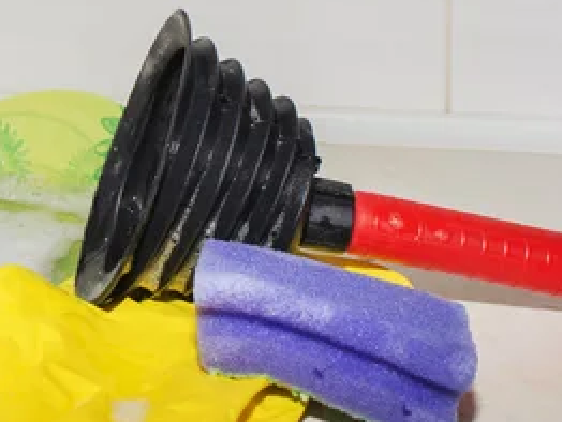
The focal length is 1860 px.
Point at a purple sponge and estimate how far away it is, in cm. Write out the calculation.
Pixel: (335, 339)
Edge pixels: (196, 281), (466, 390)
Span in the image = √((466 − 196)² + (390 − 281)²) = 291 px
True span ≈ 11.3 cm
Distance from the camera = focal length × true span / span in the image = 1860 × 11.3 / 291 = 72.2 cm
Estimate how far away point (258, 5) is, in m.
1.115
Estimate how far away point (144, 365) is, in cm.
76.4
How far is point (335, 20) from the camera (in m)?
1.111
